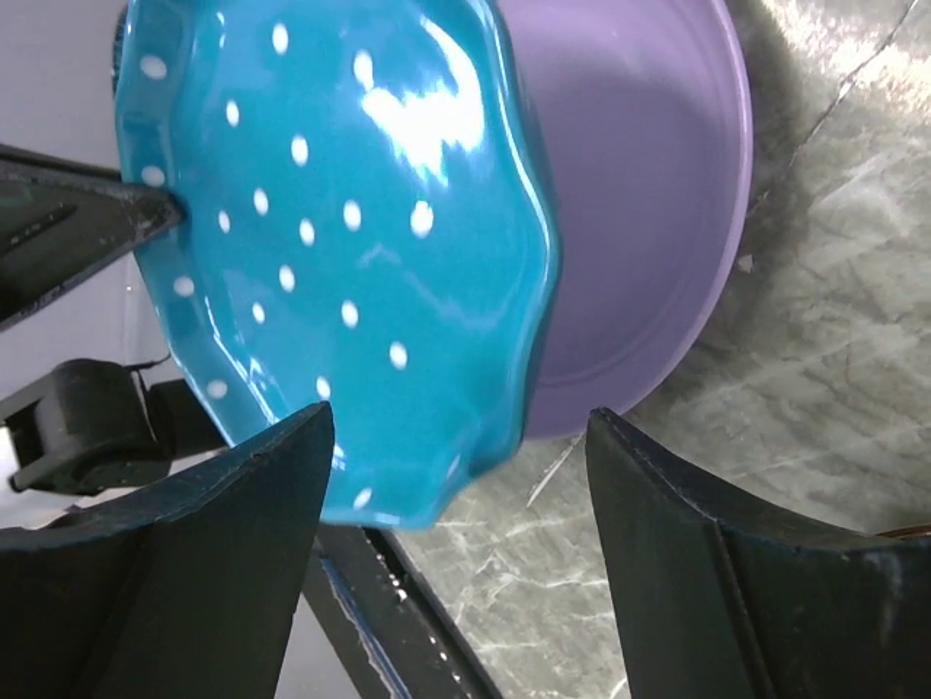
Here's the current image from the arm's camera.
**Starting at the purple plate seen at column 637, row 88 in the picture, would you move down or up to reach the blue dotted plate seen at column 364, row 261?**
down

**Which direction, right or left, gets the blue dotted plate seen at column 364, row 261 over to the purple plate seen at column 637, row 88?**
right

